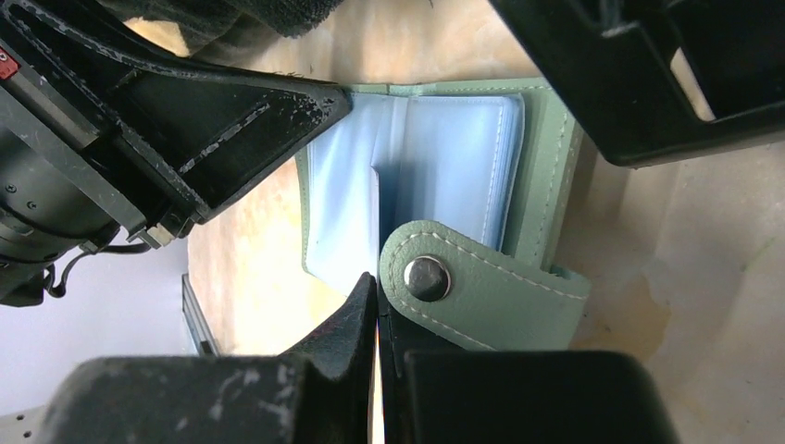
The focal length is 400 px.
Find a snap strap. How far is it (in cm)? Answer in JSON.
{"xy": [481, 290], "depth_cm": 9.5}
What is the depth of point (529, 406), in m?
0.031
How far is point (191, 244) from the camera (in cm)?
67.1
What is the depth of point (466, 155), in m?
0.132
